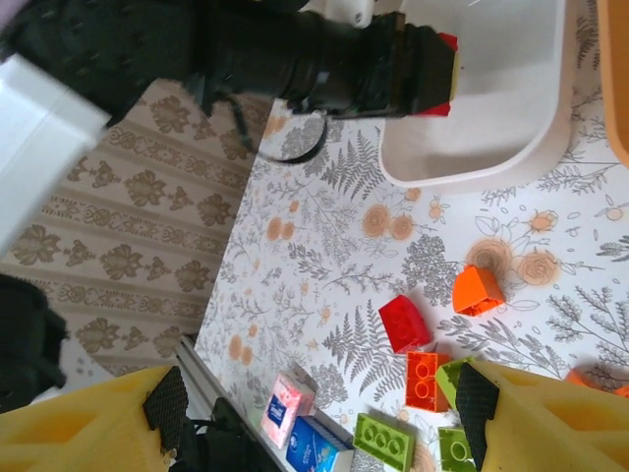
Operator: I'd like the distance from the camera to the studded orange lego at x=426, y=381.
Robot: Roughly 334 mm from the viewpoint.
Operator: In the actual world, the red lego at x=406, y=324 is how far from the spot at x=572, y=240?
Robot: Looks like 154 mm.
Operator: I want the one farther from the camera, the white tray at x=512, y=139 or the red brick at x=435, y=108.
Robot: I'd go with the white tray.
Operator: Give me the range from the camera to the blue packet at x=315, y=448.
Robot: Depth: 400 mm.
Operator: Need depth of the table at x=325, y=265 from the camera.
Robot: 502 mm.
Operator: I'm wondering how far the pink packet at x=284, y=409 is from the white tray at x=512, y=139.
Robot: Somewhere around 379 mm.
